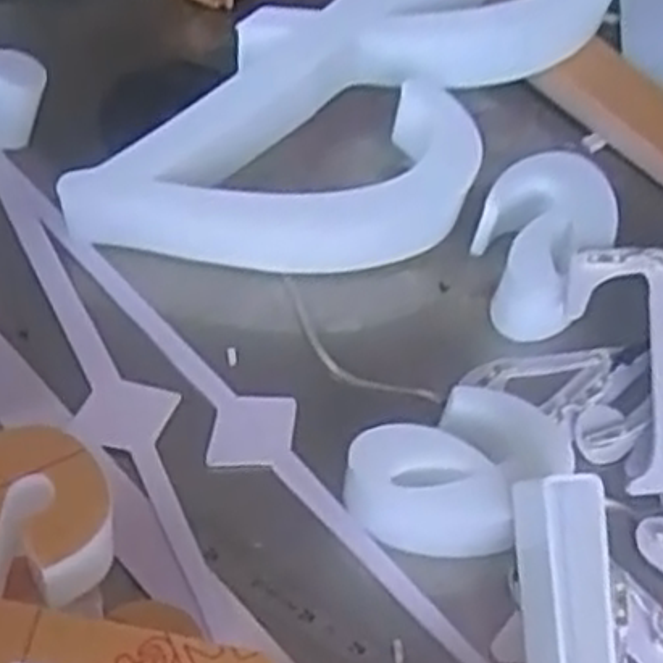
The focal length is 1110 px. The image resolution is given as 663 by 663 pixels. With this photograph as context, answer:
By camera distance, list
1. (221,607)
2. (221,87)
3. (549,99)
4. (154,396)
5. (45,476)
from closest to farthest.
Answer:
(45,476)
(221,607)
(154,396)
(221,87)
(549,99)

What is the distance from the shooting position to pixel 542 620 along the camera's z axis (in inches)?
18.06

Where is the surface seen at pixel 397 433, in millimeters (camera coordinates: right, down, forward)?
(29, 45, 484)

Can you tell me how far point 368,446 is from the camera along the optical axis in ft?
1.579

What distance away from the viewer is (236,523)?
49.9 cm

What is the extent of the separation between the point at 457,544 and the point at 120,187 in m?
0.243

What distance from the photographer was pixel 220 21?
2.344 ft

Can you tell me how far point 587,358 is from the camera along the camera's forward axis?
1.844 ft

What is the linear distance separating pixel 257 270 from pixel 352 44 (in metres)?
0.133

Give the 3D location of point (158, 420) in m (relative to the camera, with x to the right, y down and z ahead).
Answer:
(-0.082, 0.042, 0.521)

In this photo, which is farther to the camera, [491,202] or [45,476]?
[491,202]

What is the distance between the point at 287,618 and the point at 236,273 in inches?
7.59

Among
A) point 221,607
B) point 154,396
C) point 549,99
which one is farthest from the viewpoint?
point 549,99

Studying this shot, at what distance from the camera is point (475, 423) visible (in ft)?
1.647

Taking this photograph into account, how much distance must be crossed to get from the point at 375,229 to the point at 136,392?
15.3cm

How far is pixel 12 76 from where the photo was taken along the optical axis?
583mm

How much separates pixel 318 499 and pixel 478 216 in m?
0.179

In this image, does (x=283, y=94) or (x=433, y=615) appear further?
(x=283, y=94)

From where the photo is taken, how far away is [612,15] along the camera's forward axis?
708 mm

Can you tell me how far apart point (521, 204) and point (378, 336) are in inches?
3.94

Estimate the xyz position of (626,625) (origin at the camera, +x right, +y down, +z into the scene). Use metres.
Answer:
(0.127, 0.127, 0.477)

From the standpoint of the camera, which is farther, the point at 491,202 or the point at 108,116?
the point at 108,116

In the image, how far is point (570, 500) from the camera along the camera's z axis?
44.4 cm
